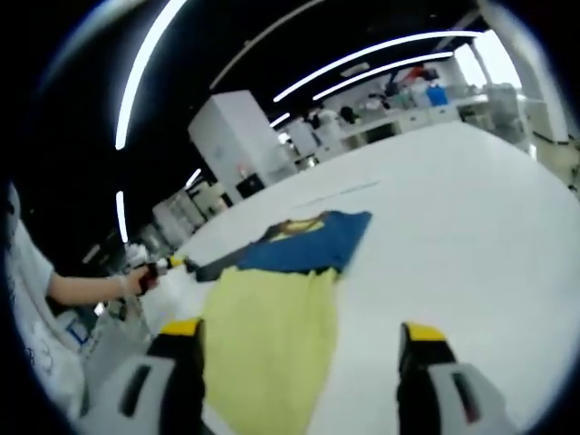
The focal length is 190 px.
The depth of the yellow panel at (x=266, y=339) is 0.22 meters.
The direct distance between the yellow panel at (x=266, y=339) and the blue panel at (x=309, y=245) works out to 0.19 meters.
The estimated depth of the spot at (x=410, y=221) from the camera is 0.27 meters.
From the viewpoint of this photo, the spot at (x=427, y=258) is 0.19 meters away.
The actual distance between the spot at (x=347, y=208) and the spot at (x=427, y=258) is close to 0.25 meters.
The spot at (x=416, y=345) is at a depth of 0.07 meters.
